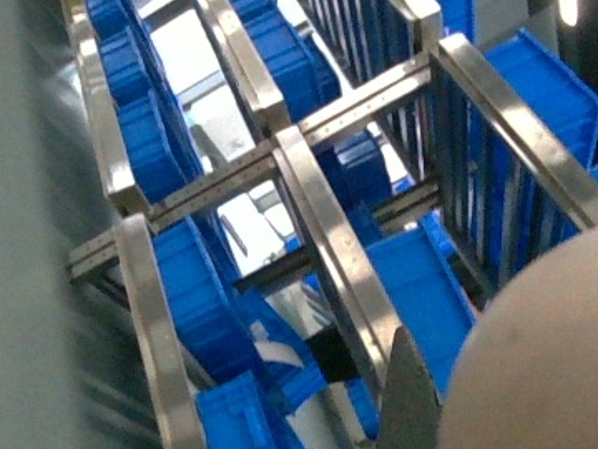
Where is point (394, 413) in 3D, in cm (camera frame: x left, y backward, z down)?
(-1.4, -10.7, 2.9)

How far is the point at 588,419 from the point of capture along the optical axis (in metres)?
0.075

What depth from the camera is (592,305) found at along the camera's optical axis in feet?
0.267

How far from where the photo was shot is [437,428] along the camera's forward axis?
9.9cm

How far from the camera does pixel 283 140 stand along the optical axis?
6.566ft

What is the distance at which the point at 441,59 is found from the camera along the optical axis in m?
1.969

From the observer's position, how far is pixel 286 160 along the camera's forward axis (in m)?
1.958

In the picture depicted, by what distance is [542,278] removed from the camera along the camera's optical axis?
0.091 m

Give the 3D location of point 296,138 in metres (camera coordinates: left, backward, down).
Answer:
(0.010, -1.980, -0.253)

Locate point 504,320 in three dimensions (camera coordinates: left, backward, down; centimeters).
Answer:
(-2.7, -9.1, 1.2)

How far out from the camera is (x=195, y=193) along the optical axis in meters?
2.126

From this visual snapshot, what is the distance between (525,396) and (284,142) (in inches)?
76.13

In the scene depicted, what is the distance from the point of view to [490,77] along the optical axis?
1.794m

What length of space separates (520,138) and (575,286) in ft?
4.904
